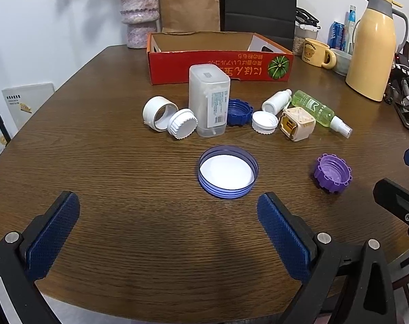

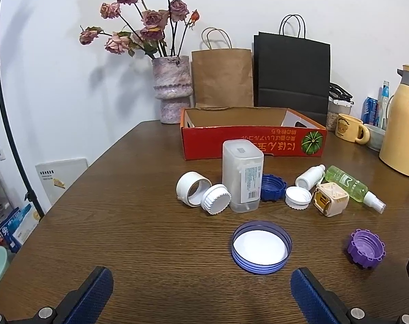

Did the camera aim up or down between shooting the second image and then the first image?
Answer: down
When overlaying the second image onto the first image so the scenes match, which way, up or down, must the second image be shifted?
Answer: up
